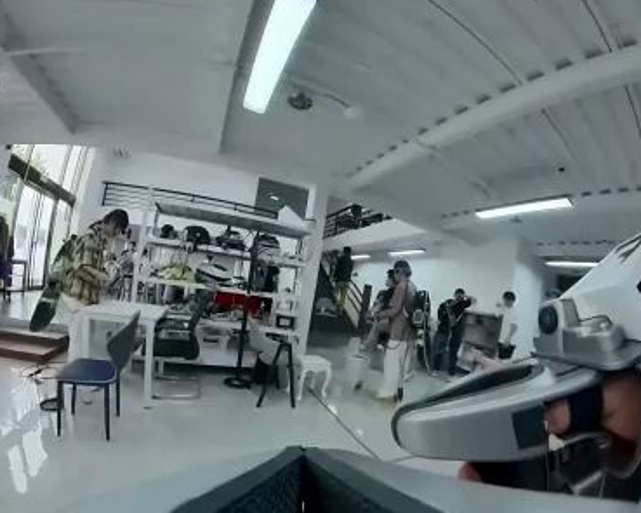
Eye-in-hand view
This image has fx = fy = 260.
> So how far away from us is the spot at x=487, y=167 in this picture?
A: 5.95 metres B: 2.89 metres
B
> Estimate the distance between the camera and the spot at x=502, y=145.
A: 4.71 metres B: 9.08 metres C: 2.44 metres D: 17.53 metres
C
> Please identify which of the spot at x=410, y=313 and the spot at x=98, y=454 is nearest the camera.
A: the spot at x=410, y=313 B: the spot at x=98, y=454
B
